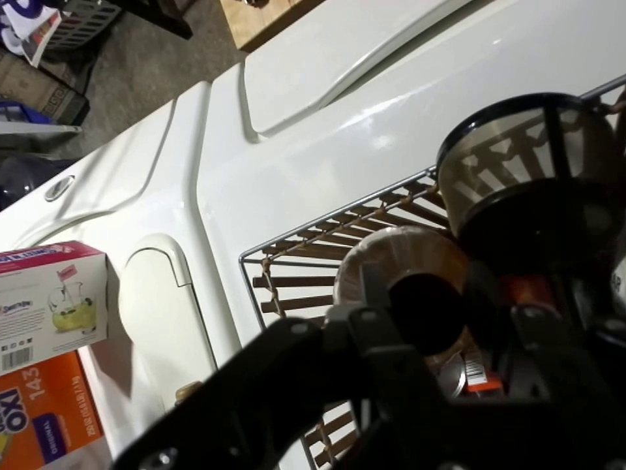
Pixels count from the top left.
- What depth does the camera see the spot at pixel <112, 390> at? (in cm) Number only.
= 66.3
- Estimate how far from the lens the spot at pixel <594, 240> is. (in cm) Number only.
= 22.4
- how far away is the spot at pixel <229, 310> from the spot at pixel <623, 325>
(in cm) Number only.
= 43.7
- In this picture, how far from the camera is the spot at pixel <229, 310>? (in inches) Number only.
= 20.3
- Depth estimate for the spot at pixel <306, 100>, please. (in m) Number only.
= 0.453
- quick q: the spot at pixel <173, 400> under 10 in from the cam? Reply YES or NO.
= NO.
